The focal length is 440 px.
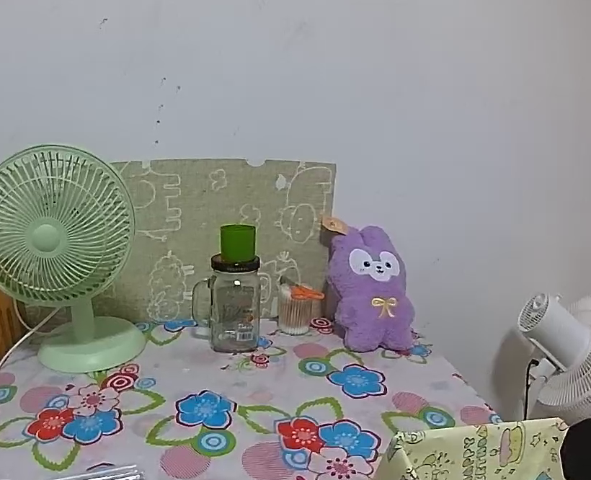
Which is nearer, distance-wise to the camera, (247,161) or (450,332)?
(247,161)

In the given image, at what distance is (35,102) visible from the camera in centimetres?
63.5

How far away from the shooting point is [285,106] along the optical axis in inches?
29.10

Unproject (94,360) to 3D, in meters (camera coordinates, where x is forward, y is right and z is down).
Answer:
(0.572, -0.288, 0.166)

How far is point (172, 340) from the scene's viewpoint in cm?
67.9

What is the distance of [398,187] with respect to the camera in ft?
2.663

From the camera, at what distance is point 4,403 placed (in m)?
0.458

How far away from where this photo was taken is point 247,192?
2.477 feet

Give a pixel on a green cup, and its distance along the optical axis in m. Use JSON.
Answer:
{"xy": [237, 243], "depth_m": 0.634}

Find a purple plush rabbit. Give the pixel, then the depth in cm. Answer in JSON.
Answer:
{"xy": [374, 290], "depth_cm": 70.4}

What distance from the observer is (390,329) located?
69.3cm

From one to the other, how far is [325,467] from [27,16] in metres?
0.816

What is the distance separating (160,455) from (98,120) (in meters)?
0.538

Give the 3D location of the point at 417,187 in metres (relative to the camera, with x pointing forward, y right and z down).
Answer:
(0.820, 0.231, -0.106)

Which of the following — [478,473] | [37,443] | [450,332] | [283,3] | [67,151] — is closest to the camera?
[478,473]

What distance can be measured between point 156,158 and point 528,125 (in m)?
0.750

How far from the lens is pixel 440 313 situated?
887 mm

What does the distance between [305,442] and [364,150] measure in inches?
20.44

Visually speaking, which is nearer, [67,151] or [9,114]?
[67,151]
